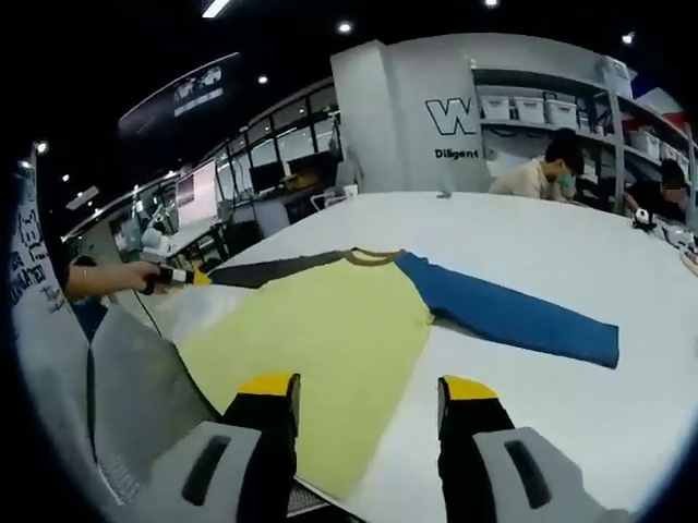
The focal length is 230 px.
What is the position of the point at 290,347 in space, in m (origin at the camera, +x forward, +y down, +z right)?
(0.306, 0.106, -0.101)

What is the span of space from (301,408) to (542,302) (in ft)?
1.225

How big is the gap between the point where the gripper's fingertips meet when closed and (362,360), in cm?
15.1

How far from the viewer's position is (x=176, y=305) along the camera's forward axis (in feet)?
1.583

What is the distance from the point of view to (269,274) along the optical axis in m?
0.537

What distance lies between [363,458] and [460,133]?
2920 mm

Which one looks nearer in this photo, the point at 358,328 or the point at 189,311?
the point at 358,328

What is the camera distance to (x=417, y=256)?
46.8 centimetres

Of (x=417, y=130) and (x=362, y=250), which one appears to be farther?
(x=417, y=130)

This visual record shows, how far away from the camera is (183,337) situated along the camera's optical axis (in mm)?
355

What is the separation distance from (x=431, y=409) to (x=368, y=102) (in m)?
2.983

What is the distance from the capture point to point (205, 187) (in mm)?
684

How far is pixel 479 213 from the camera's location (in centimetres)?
70.6

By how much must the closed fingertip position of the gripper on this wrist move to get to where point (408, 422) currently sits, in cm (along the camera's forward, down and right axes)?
(5.9, 9.0, 3.4)

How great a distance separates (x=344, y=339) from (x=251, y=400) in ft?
0.777

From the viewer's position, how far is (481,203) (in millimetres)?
811

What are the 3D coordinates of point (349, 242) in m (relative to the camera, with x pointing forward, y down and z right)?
(0.631, -0.084, -0.033)

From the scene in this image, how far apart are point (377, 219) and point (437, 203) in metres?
0.293

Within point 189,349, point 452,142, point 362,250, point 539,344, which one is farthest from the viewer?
point 452,142

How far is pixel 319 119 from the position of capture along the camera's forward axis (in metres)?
3.341

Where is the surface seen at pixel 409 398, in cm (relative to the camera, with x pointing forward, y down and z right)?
(21.1, 13.1, 5.0)

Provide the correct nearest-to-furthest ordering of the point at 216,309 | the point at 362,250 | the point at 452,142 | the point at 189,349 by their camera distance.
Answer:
the point at 189,349 < the point at 216,309 < the point at 362,250 < the point at 452,142

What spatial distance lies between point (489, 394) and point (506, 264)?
403 millimetres

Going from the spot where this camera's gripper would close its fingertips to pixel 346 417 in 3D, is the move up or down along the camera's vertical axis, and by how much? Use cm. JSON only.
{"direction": "down", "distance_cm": 9.3}

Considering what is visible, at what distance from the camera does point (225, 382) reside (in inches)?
9.94

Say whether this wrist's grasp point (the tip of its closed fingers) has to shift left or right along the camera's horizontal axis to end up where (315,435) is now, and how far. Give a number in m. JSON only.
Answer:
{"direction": "left", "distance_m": 0.057}

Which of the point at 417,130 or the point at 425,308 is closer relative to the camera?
the point at 425,308
